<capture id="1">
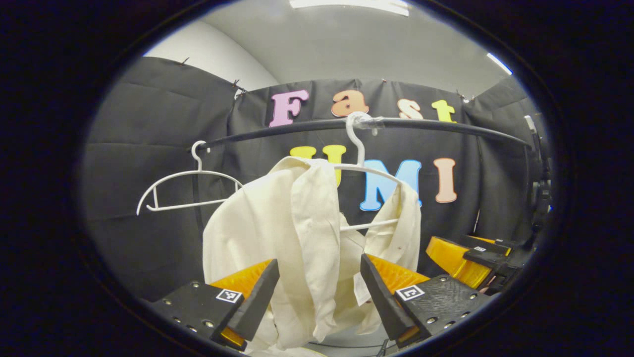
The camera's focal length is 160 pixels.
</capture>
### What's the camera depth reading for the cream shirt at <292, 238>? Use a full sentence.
The depth of the cream shirt at <292, 238> is 0.166 metres.

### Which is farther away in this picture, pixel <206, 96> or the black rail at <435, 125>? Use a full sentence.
Depth comparison of pixel <206, 96> and the black rail at <435, 125>: the farther is pixel <206, 96>.

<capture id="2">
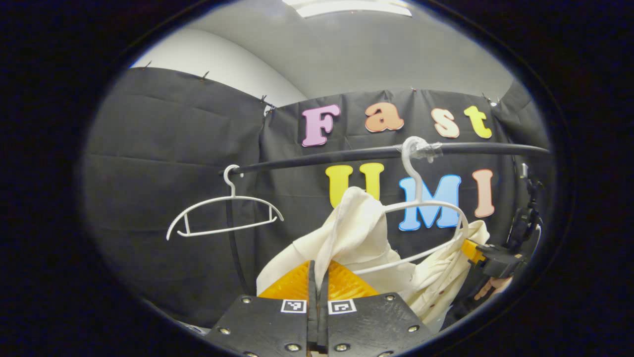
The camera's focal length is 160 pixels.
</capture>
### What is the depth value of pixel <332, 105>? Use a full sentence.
Relative to the camera, pixel <332, 105> sits at a depth of 0.996 metres.

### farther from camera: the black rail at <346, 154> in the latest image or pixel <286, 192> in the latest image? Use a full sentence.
From the camera's viewpoint, the farther of the black rail at <346, 154> in the latest image and pixel <286, 192> in the latest image is pixel <286, 192> in the latest image.

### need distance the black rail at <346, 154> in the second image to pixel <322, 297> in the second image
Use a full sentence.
Pixel <322, 297> in the second image lies at a distance from the black rail at <346, 154> in the second image of about 0.217 metres.

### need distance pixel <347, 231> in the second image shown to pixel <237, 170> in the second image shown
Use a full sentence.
The vector from pixel <347, 231> in the second image shown to pixel <237, 170> in the second image shown has a length of 0.359 metres.

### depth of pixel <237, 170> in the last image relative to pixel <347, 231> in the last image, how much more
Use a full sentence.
From the viewpoint, pixel <237, 170> in the last image is farther than pixel <347, 231> in the last image by approximately 0.251 metres.

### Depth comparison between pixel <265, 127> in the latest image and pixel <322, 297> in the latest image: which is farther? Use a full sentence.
Between pixel <322, 297> in the latest image and pixel <265, 127> in the latest image, the one that lies farther from the camera is pixel <265, 127> in the latest image.

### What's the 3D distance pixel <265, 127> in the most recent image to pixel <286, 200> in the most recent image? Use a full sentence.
The estimated distance from pixel <286, 200> in the most recent image to pixel <265, 127> in the most recent image is 0.691 metres.

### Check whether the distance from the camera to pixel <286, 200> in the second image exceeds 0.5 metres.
yes

